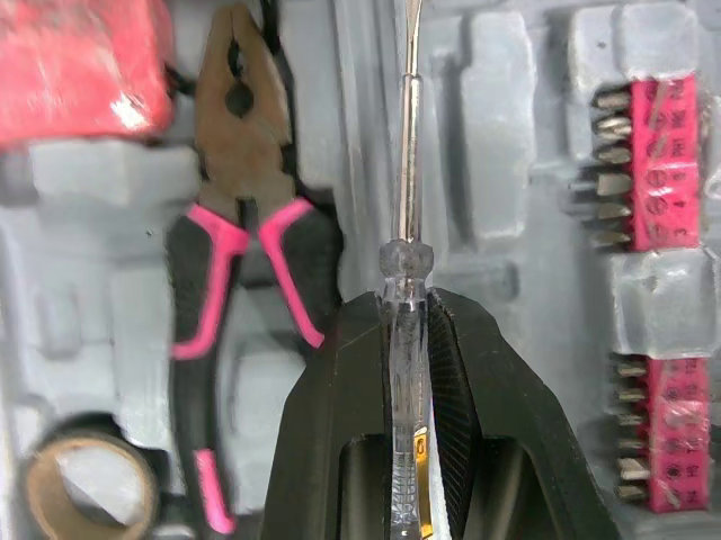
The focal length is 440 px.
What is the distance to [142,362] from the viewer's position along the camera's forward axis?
0.416 ft

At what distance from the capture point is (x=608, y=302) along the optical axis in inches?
5.09

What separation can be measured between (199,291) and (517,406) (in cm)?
8.9

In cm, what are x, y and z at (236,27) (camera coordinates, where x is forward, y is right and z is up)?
(12.0, -3.6, 6.5)

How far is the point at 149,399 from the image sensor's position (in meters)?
0.126

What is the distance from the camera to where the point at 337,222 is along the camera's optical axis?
125mm

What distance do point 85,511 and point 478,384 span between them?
0.132m

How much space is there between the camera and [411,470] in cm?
10.1

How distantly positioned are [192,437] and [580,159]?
13.7cm

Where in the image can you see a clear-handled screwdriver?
(406, 226)

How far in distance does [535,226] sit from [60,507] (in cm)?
16.6

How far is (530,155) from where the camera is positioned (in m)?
0.126

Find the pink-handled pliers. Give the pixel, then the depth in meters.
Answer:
(242, 214), 0.126 meters

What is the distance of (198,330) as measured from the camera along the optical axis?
0.398ft

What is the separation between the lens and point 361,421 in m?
0.062

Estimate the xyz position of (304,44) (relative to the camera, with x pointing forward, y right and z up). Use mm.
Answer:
(123, -17, 62)

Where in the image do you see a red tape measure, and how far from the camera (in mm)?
[79,68], 116 mm

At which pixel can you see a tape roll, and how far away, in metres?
(83, 483), 0.130 metres
